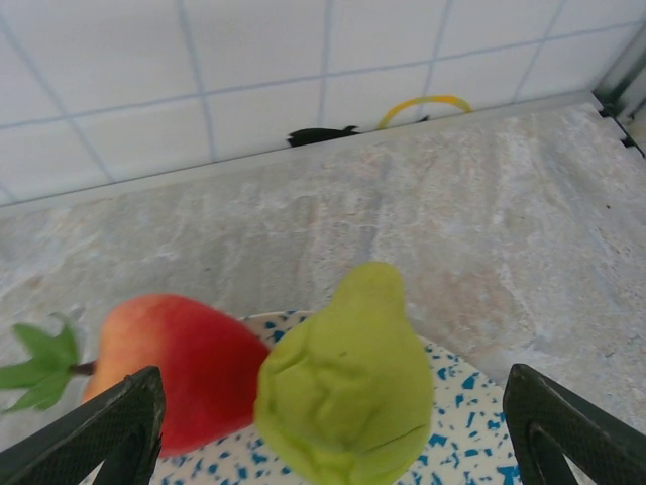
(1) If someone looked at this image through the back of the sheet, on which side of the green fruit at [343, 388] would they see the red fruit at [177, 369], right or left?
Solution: right
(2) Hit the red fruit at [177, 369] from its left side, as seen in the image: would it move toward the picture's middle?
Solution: yes
